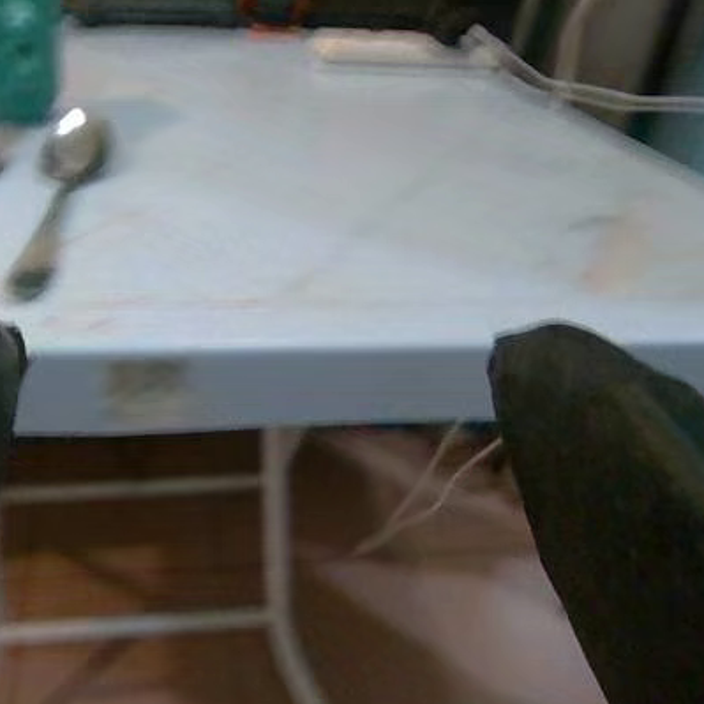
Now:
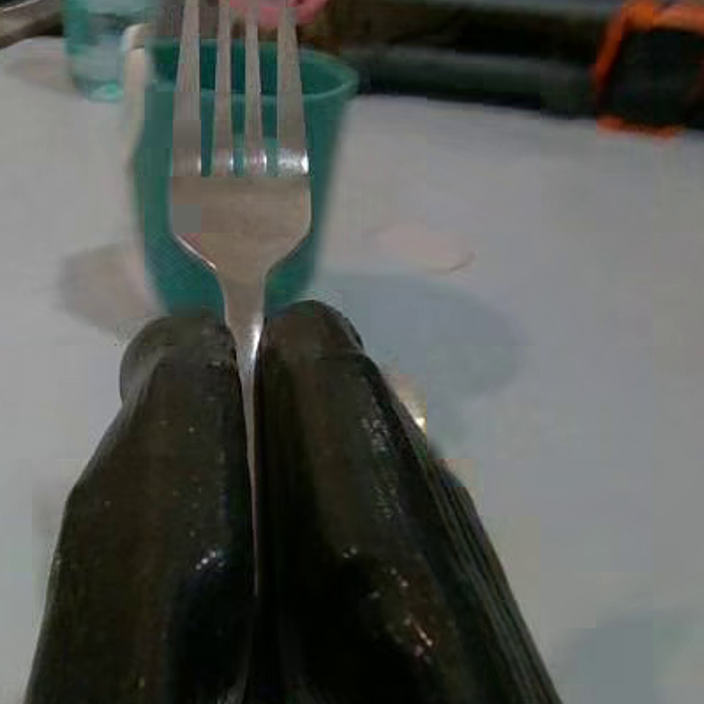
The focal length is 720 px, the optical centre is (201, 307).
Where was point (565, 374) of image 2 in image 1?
[199, 120]
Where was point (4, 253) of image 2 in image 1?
out of view
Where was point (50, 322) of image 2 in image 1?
out of view
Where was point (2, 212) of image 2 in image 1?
out of view
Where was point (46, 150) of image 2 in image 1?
out of view
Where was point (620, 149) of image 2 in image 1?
[258, 41]
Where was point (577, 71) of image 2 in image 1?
out of view
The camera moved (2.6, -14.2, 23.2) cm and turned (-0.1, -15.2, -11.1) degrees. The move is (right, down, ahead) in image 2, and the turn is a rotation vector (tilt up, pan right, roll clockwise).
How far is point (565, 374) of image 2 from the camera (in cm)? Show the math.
In image 1: (199, 120)
Lens distortion: small
With the camera's turn undone = (199, 120) rotated by (0.1, 15.2, 11.1) degrees = (432, 133)
Shift in y = 133 - 374 = -241 px
Pixels from centre = 133 - 307 = -174 px
Depth = (focal length * move down - pixels from centre * move ahead) / shift = (720 * (-14.2) - (-174) * 23.2) / (-241) = (-10224 - (-4036.8)) / (-241) = -6187.2 / (-241) = 25.7 cm
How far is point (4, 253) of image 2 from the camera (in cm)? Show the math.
In image 1: out of view, so can't triangulate
Depth ≈ 31.0 cm
